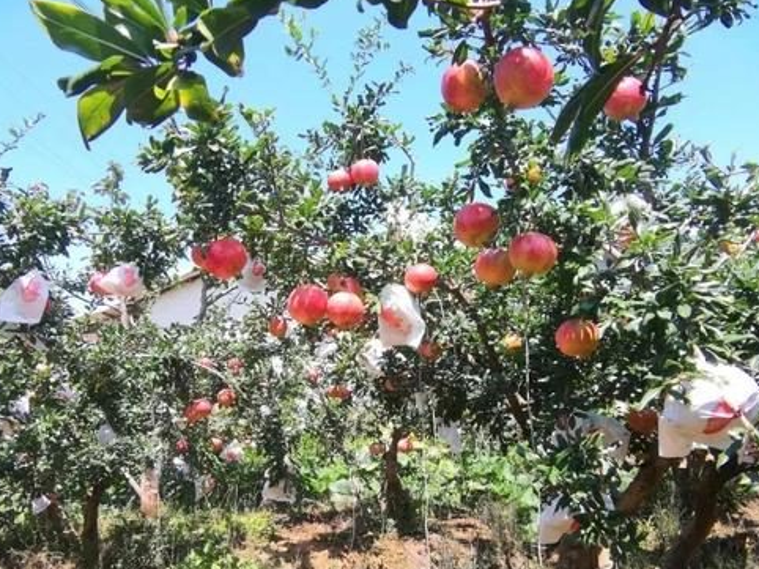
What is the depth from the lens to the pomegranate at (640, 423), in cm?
266.2
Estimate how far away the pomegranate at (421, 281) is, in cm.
269.7
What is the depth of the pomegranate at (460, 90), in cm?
155.7
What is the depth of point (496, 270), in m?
2.261
